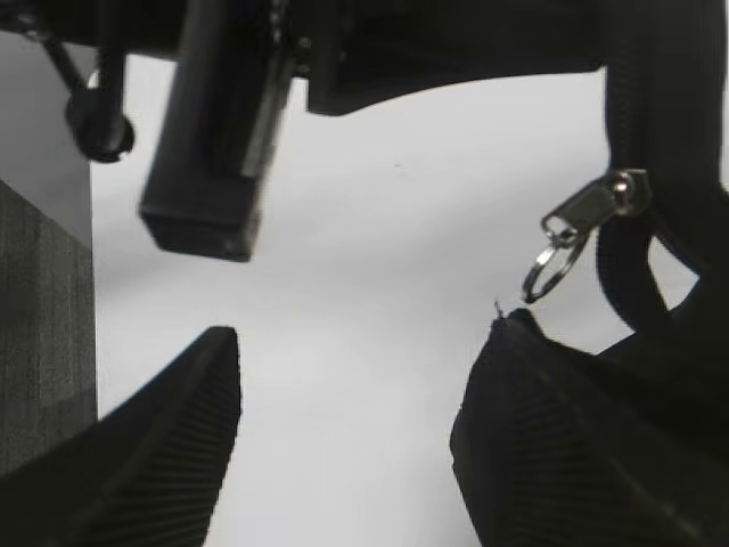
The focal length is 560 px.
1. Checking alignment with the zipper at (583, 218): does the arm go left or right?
My answer: right.
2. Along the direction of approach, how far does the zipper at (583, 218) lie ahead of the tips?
Close to 0.031 m.
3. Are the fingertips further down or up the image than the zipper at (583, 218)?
In the image, the fingertips appear further down.
